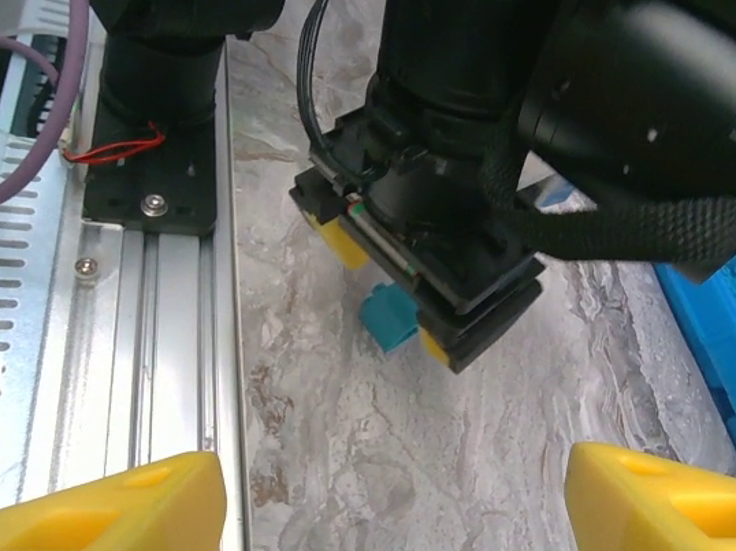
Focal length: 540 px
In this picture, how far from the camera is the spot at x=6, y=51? From the viewpoint of this photo, the spot at x=6, y=51 is 33.2 cm away.
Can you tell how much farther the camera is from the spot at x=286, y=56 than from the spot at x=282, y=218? The distance from the camera to the spot at x=286, y=56 exceeds that to the spot at x=282, y=218 by 8.7 cm.
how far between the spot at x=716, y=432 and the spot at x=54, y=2 Straight-line distance, the spot at x=716, y=432 to the spot at x=54, y=2: 57.4 cm.
